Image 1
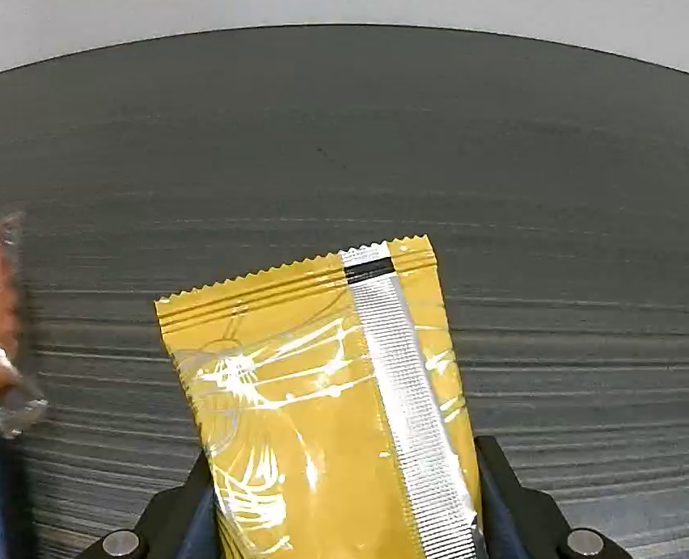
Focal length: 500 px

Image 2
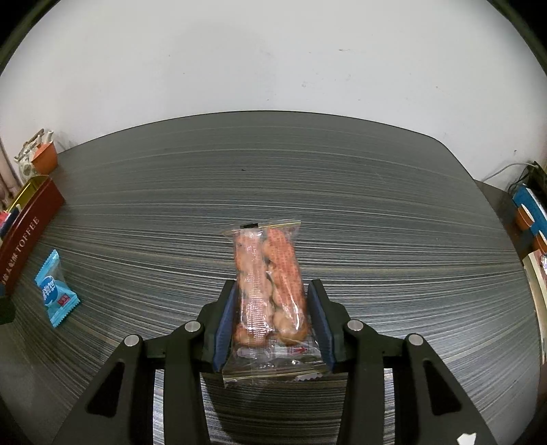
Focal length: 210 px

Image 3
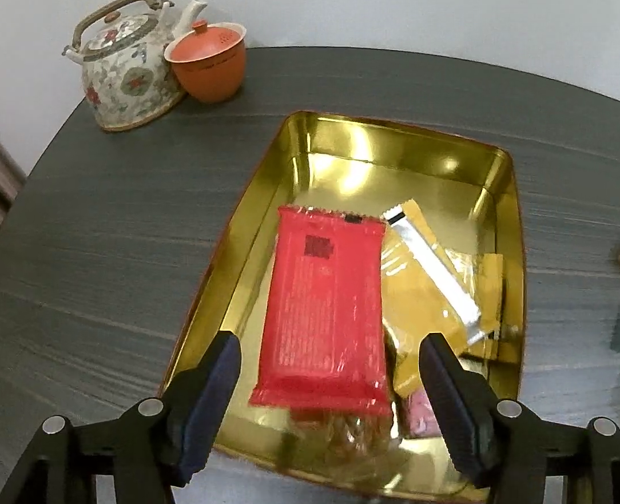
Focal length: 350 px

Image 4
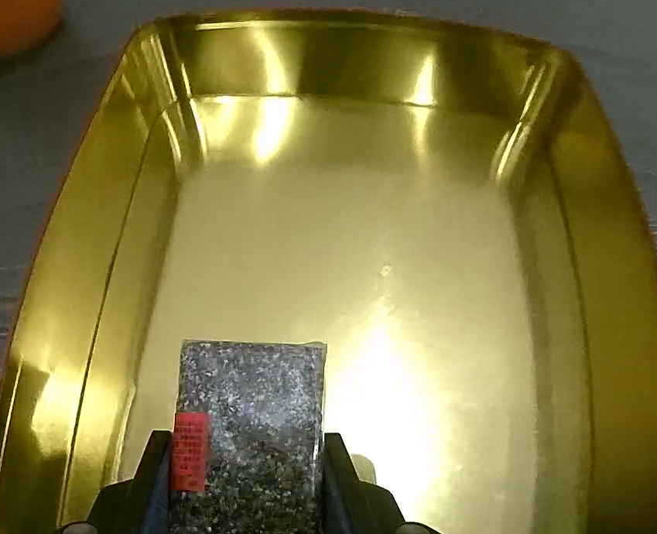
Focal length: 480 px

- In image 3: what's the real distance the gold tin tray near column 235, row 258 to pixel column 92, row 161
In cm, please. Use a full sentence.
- A string stretched from the gold tin tray near column 235, row 258 to pixel column 92, row 161 would measure 24.4 cm.
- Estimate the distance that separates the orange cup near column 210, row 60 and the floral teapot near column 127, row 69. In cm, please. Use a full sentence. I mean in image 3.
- The distance from the orange cup near column 210, row 60 to the floral teapot near column 127, row 69 is 9.3 cm.
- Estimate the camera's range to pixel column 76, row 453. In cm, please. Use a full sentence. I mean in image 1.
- The camera is separated from pixel column 76, row 453 by 13.0 cm.
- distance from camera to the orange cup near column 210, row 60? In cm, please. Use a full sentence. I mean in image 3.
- By my estimate, the orange cup near column 210, row 60 is 29.0 cm from the camera.
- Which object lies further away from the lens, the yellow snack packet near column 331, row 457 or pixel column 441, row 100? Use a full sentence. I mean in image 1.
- Measured from the camera, the farther of the yellow snack packet near column 331, row 457 and pixel column 441, row 100 is pixel column 441, row 100.
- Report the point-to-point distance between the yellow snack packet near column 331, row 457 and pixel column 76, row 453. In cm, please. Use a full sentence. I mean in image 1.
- The vector from the yellow snack packet near column 331, row 457 to pixel column 76, row 453 has a length of 8.9 cm.
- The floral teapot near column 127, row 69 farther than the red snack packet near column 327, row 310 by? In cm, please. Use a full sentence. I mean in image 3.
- Subtracting the depth of the red snack packet near column 327, row 310 from that of the floral teapot near column 127, row 69 gives 13.1 cm.
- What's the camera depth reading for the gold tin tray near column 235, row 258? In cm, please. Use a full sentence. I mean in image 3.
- The gold tin tray near column 235, row 258 sits 22.1 cm from the camera.
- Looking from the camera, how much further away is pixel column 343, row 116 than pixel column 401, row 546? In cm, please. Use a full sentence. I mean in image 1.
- Pixel column 343, row 116 sits deeper in the scene than pixel column 401, row 546, by 16.6 cm.
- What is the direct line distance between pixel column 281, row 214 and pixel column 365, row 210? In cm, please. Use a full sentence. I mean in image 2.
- Going straight from pixel column 281, row 214 to pixel column 365, row 210 covers 7.8 cm.
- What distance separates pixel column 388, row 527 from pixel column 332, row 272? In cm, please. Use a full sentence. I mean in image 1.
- Measured in 3D, the distance from pixel column 388, row 527 to pixel column 332, row 272 is 5.5 cm.
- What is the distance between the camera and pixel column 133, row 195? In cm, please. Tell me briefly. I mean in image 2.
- The scene depth at pixel column 133, row 195 is 19.7 cm.
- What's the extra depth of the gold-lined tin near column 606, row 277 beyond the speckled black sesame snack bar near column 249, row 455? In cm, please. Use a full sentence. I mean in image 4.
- The range offset of the gold-lined tin near column 606, row 277 beyond the speckled black sesame snack bar near column 249, row 455 is 4.1 cm.
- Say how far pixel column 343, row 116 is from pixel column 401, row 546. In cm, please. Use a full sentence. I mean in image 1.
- Between pixel column 343, row 116 and pixel column 401, row 546, the distance is 21.8 cm.
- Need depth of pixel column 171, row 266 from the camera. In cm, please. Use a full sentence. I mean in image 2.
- From the lens, pixel column 171, row 266 is about 14.4 cm away.
